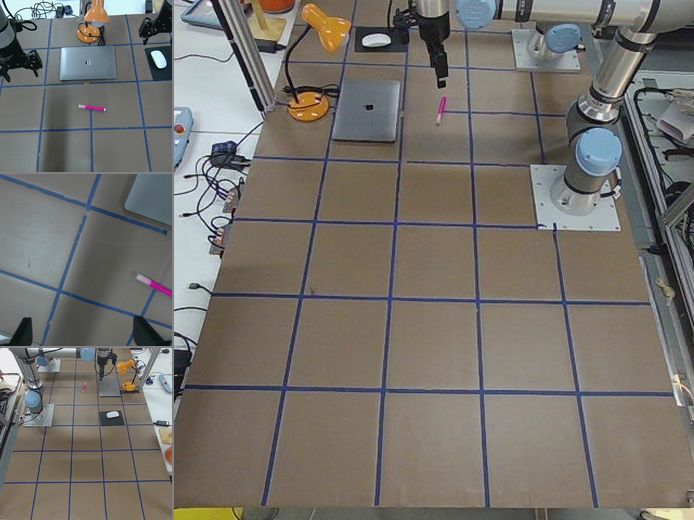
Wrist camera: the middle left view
Q1. What side-to-side motion aligns the claw with the pen seen at column 158, row 287? Tell me briefly.
A1. For the pen seen at column 158, row 287: 8.8 inches right.

Q2. What forward distance along the gripper's axis separates the fingertips from the pen seen at column 158, row 287? Tell me briefly.
A2. About 10.7 inches along the axis.

